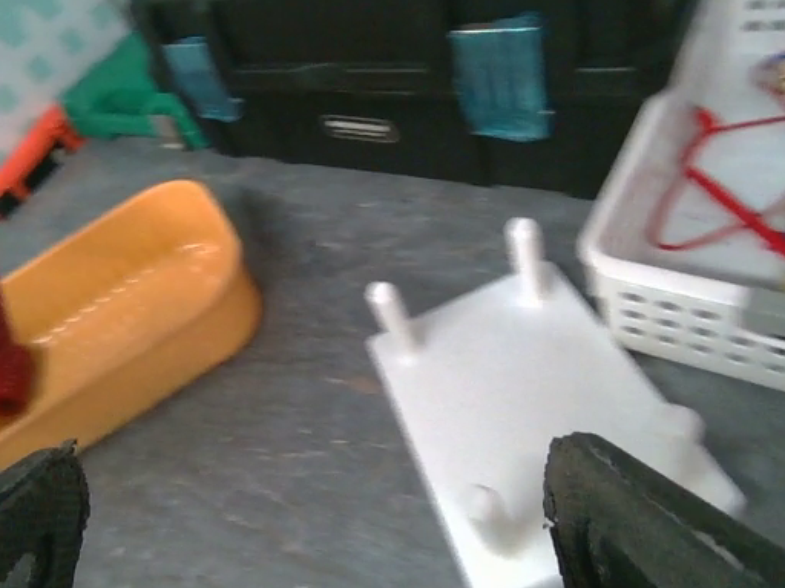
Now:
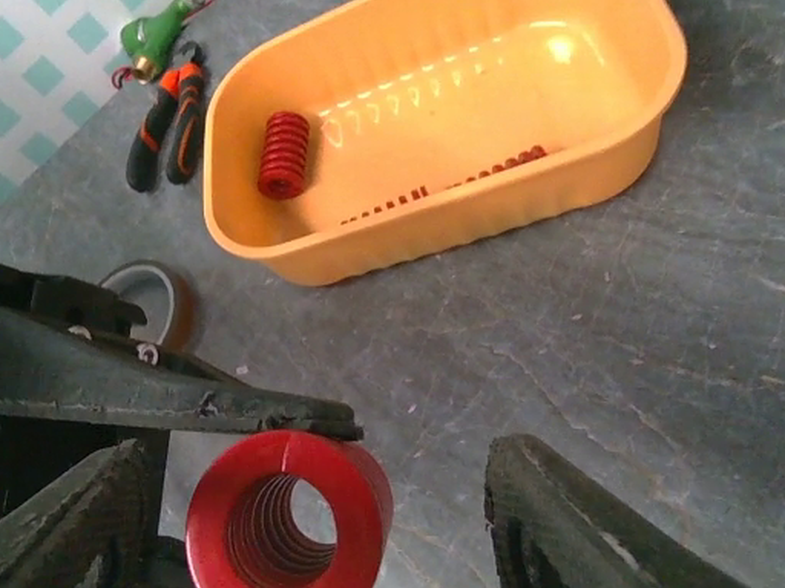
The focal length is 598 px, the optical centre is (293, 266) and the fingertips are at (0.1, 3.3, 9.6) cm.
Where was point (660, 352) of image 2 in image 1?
[278, 447]
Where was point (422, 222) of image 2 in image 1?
[102, 393]
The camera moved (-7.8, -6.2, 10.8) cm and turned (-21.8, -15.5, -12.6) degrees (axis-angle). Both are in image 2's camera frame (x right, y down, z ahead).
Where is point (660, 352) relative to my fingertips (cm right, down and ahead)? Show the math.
Match in image 1: (278, 447)
Lens distortion: small
With the camera's turn undone = (278, 447) rotated by (21.8, 15.5, 12.6) degrees = (427, 227)
Disparity in x = 427 − 660 = -233 px
Pixels from centre = 427 − 293 = 134 px
Depth = (focal length × move right − pixels from centre × move ahead) ÷ disparity = (598 × (-7.8) − 134 × 10.8) ÷ (-233) = (-4664.4 − 1447.2) ÷ (-233) = -6111.6 ÷ (-233) = 26.2 cm
Right of the camera ≈ 16.3 cm
Down from the camera ≈ 3.8 cm
Offset = (right, down, depth) − fingertips = (16.3, 3.8, 26.2) − (0.1, 3.3, 9.6) = (16.2, 0.5, 16.6) cm
Would the fingertips close on that exact spot? no
